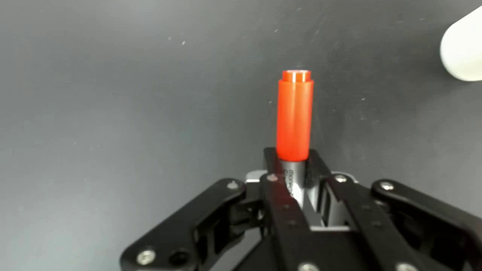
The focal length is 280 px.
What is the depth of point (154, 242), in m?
0.09
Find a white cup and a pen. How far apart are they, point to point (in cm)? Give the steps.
White cup: at (465, 49), depth ≈ 24.2 cm
Pen: at (295, 116), depth ≈ 14.9 cm
Gap across the image ≈ 17.9 cm
Depth gap = 24.2 − 14.9 = 9.3 cm
Total distance = √(gap across the image² + depth gap²) = √(17.9² + 9.3²) = 20.2 cm
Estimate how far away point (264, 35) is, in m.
0.25
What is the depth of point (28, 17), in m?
0.24
